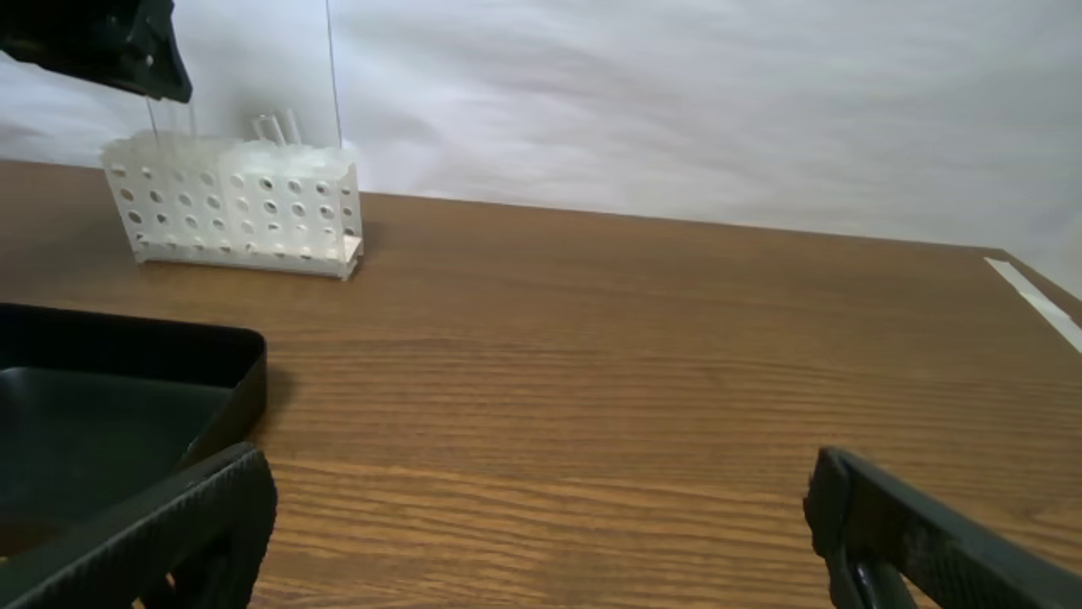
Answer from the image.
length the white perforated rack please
185 mm
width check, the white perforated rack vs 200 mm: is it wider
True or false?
False
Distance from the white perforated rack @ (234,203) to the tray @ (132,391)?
166 mm
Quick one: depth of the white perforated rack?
432 mm
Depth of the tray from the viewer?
334 mm
